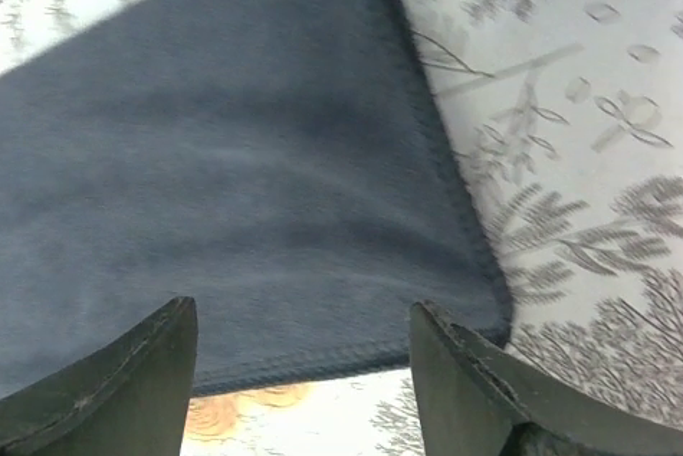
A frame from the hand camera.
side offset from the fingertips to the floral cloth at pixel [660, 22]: right 0.094 m
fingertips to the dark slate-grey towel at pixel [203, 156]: 0.094 m
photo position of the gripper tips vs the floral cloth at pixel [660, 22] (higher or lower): lower
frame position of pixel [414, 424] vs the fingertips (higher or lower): lower
